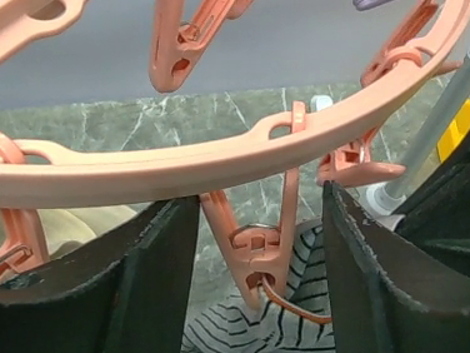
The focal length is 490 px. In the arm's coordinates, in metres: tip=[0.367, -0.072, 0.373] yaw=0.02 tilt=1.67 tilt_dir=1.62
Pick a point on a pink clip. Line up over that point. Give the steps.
Pink clip: pixel (258, 252)
Spot straight below the gripper: (260, 191)
Gap right in the picture ~ 0.006 m
Gap up in the picture ~ -0.005 m
Picture right, in the arm's axes = (cos(yaw), sin(yaw)) = (cos(0.02), sin(0.02)) = (1.000, 0.020)
Picture up, in the arm's axes = (-sin(yaw), cos(yaw)) = (-0.020, 1.000)
Move = gap right * picture right + gap up * picture up = 0.006 * (1.000, 0.020) + (-0.005) * (-0.020, 1.000) = (0.006, -0.005) m
Target = tip + move = (0.367, -0.072) + (0.006, -0.005) = (0.373, -0.077) m
Length of the move = sqrt(0.006**2 + (-0.005)**2) = 0.008 m
Lined up before the move (within 0.02 m)? 0.008 < 0.02, so yes
